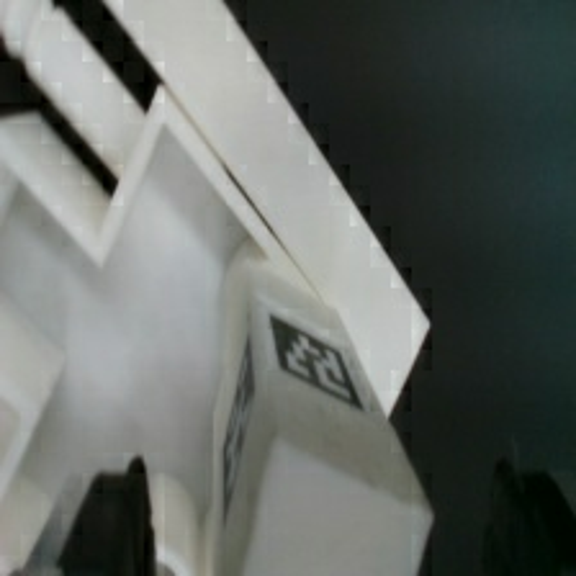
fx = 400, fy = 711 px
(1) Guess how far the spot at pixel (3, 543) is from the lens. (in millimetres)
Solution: Close to 153 millimetres.
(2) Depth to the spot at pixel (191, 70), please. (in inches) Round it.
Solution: I'd estimate 5 inches.
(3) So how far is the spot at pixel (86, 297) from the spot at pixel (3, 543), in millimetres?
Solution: Roughly 64 millimetres in a straight line.
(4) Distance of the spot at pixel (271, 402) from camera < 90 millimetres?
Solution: Yes.
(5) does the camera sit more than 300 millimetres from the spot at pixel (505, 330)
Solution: No.
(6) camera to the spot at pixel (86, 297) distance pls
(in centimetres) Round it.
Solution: The camera is 15 centimetres from the spot at pixel (86, 297).
